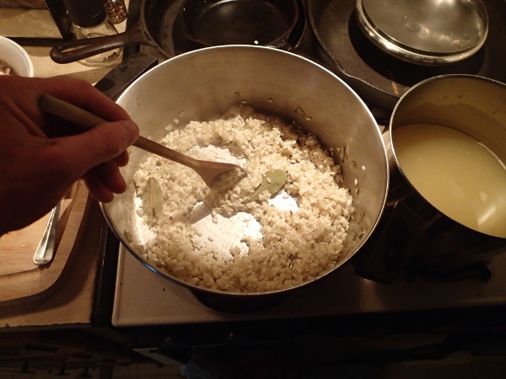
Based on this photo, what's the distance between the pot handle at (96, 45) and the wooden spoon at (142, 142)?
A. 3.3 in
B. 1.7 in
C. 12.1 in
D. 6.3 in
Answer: D. 6.3 in
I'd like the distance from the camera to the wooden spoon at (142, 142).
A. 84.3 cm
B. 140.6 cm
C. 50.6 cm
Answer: C. 50.6 cm
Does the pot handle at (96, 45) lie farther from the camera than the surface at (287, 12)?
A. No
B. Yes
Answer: A. No
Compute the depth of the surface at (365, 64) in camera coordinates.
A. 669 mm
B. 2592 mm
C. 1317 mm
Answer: A. 669 mm
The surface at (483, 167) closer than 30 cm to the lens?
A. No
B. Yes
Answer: A. No
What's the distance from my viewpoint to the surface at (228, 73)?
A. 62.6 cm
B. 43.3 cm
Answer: A. 62.6 cm
